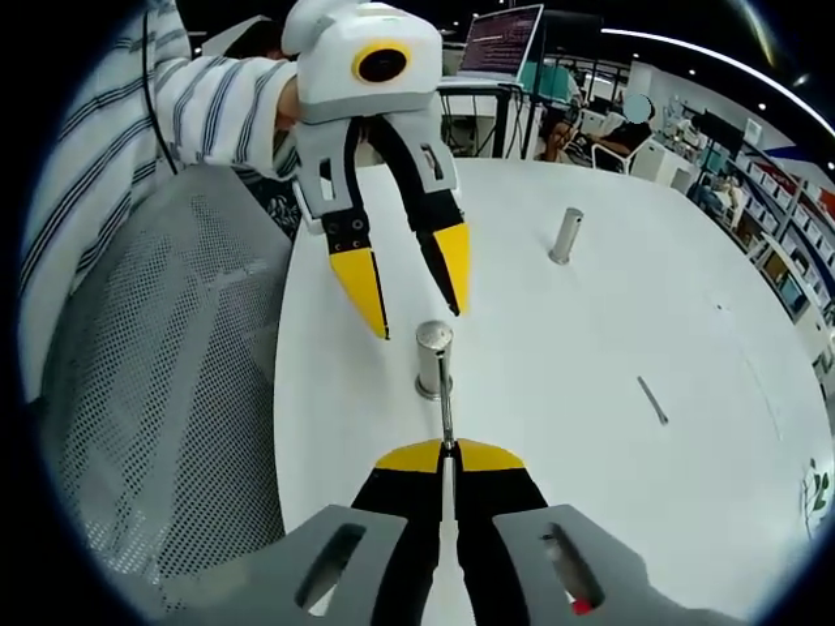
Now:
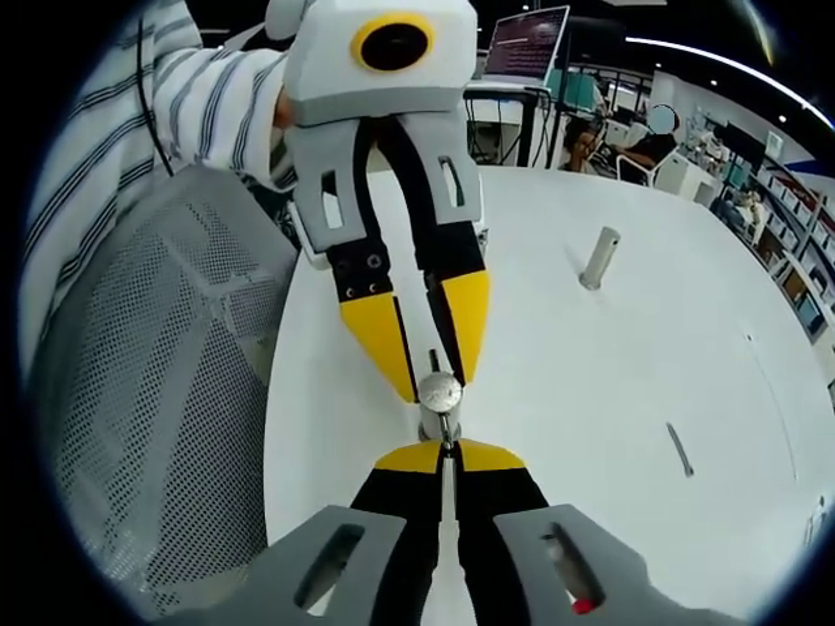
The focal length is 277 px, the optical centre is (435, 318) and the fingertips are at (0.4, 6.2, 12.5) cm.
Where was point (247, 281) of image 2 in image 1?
[248, 272]
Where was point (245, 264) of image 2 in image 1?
[246, 256]
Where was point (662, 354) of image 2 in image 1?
[629, 317]
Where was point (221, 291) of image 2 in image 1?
[226, 281]
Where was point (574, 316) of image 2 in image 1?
[545, 287]
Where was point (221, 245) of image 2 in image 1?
[223, 239]
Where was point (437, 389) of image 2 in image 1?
[432, 332]
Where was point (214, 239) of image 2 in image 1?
[216, 233]
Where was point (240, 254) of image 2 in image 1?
[241, 248]
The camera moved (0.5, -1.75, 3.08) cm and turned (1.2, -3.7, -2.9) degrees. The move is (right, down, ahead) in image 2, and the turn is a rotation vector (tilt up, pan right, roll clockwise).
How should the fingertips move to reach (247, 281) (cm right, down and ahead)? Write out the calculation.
Same point in image 1: (248, 272)
Lens distortion: significant, but it mostly cancels in the depth
With the camera's turn undone = (248, 272) rotated by (-1.2, 3.7, 2.9) degrees = (276, 271)
Parallax in x = 276 - 247 = 29 px
Pixels from centre = 276 - 435 = -159 px
Depth = (focal length * move right - pixels from centre * move ahead) / parallax = (277 * 0.5 - (-159) * 3.08) / 29 = (138.5 - (-489.72)) / 29 = 628.22 / 29 = 21.7 cm
Right of the camera ≈ -17.9 cm
Down from the camera ≈ -3.6 cm
Offset = (right, down, depth) - fingertips = (-17.9, -3.6, 21.7) - (0.4, 6.2, 12.5) = (-18.3, -9.8, 9.2) cm
Is that point where the fingertips would close? no
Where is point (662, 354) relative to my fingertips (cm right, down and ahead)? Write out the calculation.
Same point in image 1: (629, 317)
Lens distortion: too large to triangulate
Depth ≈ 19.6 cm
Right of the camera ≈ 21.5 cm
Down from the camera ≈ 3.3 cm
Offset = (right, down, depth) - fingertips = (21.5, 3.3, 19.6) - (0.4, 6.2, 12.5) = (21.1, -2.9, 7.1) cm
Is that point where the fingertips would close? no
